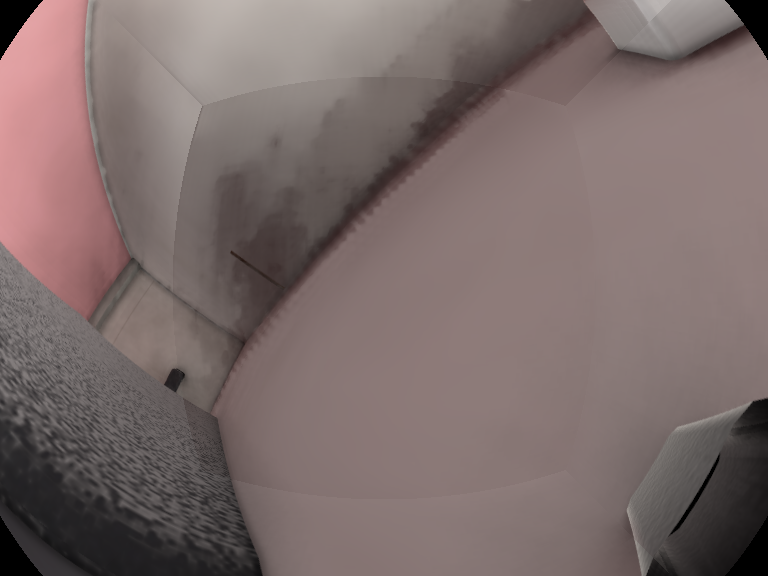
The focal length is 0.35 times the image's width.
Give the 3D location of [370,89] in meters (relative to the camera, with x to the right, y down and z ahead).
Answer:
(-0.013, -0.190, 0.209)

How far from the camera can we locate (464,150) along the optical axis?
134mm

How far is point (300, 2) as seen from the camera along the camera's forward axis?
0.140 m

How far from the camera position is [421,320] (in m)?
0.074

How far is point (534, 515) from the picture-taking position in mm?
22

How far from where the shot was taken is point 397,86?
20.1 cm

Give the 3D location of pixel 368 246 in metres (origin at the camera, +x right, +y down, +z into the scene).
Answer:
(-0.010, -0.028, 0.177)

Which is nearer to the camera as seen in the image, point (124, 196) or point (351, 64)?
point (351, 64)

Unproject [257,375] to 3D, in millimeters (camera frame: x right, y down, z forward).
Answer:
(-142, 98, 269)

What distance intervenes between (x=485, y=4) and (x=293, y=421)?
31.0 cm

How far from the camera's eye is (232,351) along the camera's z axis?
1.071m

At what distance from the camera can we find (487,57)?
15.5cm

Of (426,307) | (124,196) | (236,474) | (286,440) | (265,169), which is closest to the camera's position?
(426,307)

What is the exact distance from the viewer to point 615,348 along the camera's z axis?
27 mm

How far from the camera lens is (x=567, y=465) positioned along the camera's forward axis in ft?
0.076

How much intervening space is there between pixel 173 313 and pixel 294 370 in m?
1.200

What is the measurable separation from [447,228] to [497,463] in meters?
0.079

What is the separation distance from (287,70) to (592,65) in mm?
272

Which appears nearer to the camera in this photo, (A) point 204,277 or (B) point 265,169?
(B) point 265,169

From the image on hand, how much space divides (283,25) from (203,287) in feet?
2.679

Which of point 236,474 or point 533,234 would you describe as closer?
point 533,234

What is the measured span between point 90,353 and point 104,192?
717 millimetres

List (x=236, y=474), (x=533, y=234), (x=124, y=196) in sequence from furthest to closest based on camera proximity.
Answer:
(x=124, y=196)
(x=236, y=474)
(x=533, y=234)
